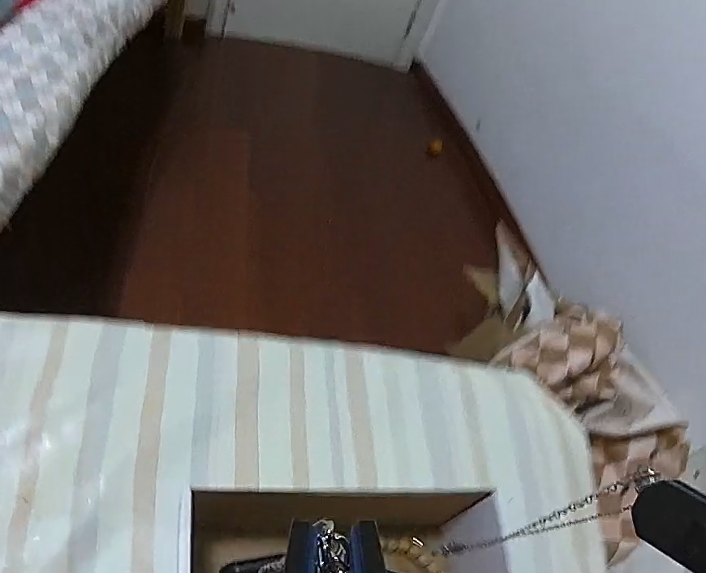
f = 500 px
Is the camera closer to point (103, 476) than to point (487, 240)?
Yes.
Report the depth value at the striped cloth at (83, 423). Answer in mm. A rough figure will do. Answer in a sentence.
The striped cloth at (83, 423) sits about 275 mm away.
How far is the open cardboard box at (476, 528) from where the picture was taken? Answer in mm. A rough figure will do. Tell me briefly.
Looks like 263 mm.
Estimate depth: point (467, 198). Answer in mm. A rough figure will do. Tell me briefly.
Looks like 1532 mm.
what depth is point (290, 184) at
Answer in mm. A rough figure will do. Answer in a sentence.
Its depth is about 1281 mm.
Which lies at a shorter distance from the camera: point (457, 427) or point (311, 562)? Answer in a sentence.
That's point (311, 562).
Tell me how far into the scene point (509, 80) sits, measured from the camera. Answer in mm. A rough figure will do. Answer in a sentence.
I'd say 1462 mm.
